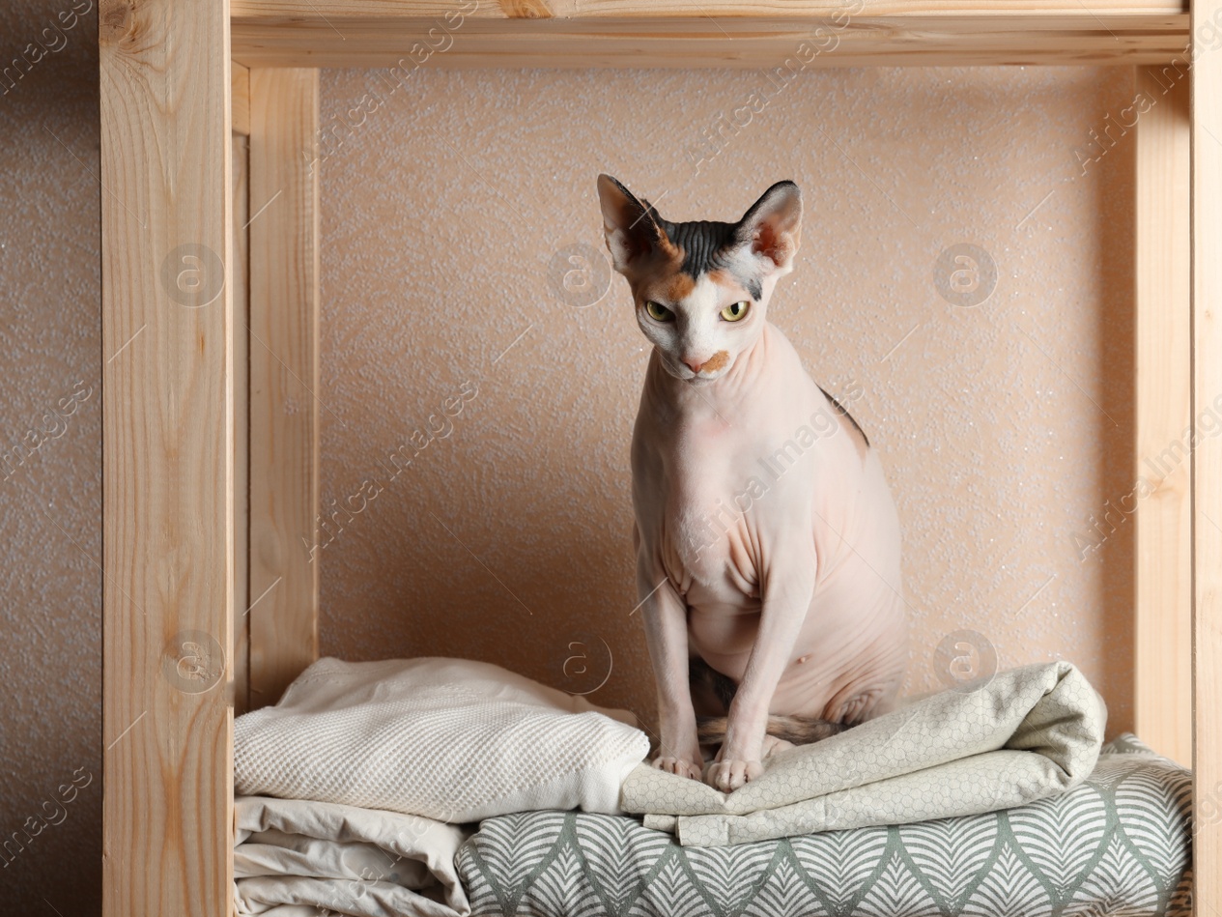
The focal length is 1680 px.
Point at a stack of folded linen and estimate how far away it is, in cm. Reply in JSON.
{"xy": [699, 845], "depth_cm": 104.4}
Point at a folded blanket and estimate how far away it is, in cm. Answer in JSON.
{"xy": [858, 866], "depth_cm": 103.9}
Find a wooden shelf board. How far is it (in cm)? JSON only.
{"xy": [718, 31], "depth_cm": 109.4}
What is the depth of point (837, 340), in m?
1.397
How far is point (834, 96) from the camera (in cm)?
138.3
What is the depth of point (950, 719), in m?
1.078
